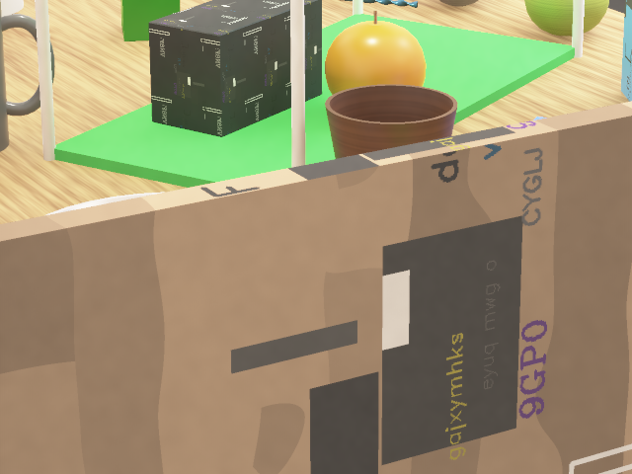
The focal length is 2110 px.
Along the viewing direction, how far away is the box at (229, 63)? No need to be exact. 154 cm
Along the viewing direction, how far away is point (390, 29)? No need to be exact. 157 cm
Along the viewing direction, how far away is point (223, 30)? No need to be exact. 154 cm
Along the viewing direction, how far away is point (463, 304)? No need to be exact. 108 cm
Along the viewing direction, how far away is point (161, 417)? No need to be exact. 100 cm
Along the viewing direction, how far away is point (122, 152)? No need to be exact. 152 cm
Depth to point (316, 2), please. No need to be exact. 162 cm
